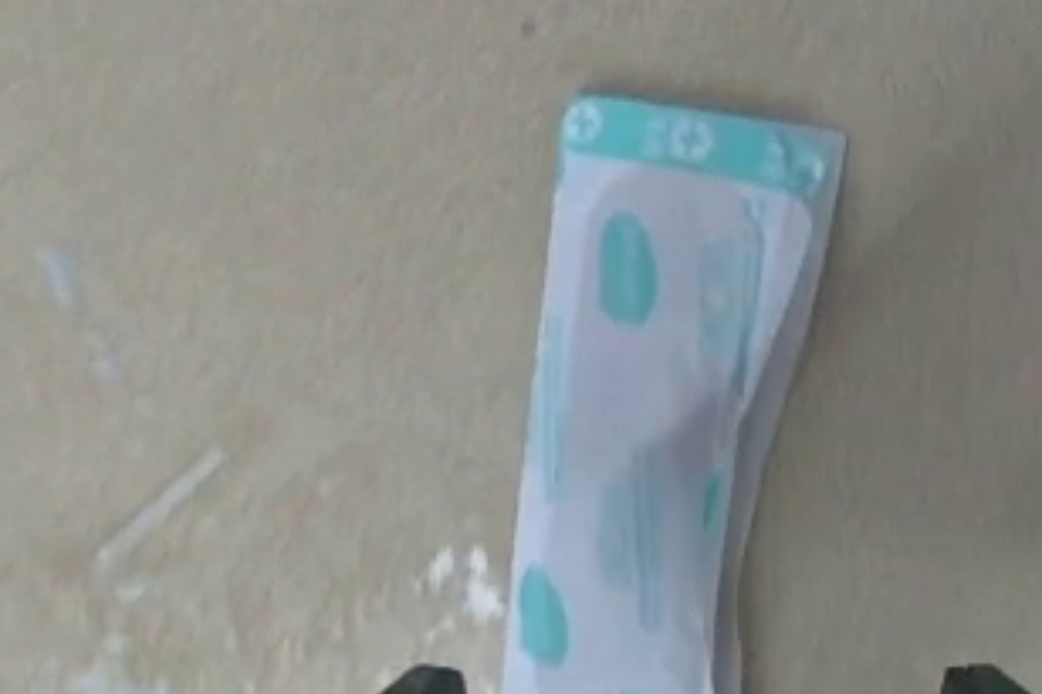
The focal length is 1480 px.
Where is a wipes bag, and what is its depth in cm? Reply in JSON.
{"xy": [695, 198], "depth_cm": 16.1}
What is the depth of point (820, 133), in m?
0.162
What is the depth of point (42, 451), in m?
0.194
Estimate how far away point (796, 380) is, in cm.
17.1
